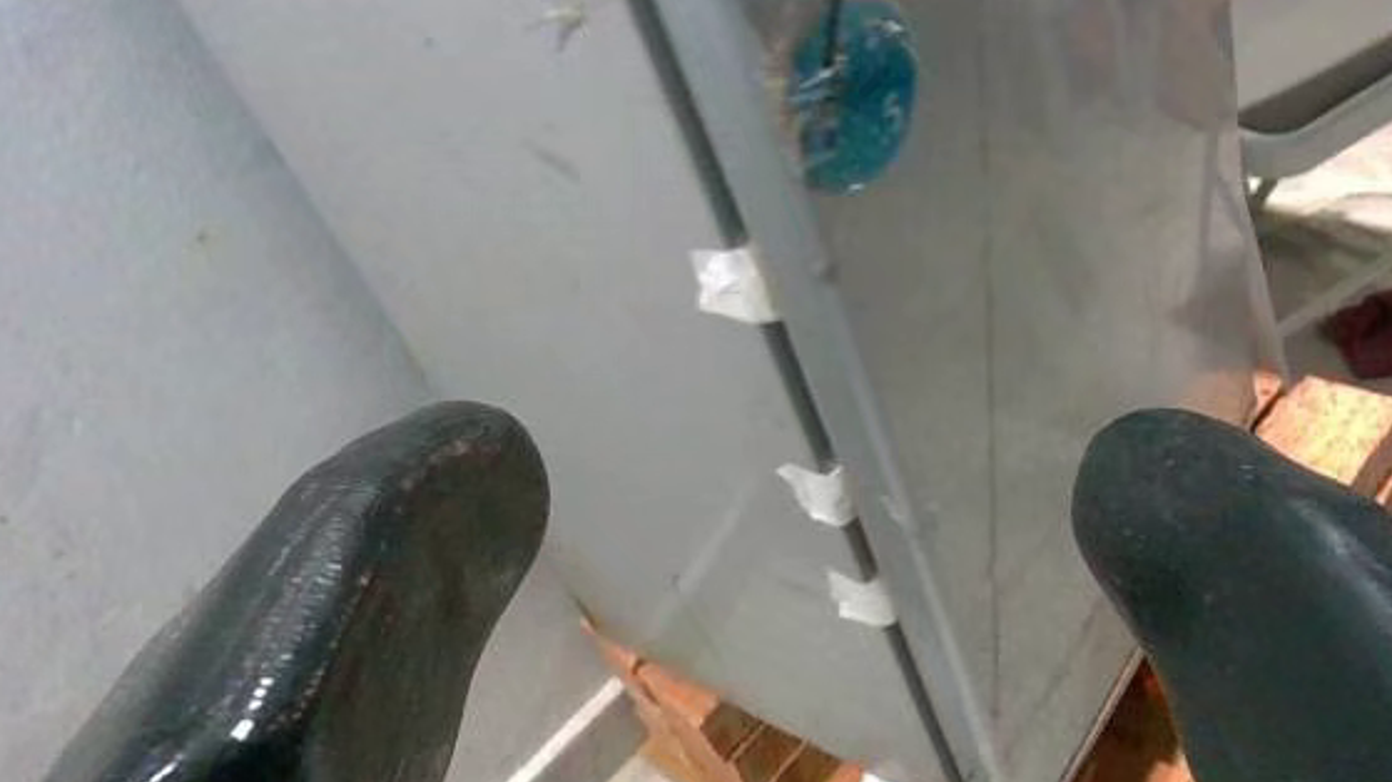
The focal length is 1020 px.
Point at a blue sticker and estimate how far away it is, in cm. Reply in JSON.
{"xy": [852, 98], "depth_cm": 38.5}
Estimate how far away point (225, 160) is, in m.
0.674
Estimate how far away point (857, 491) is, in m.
0.461
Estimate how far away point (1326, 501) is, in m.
0.074
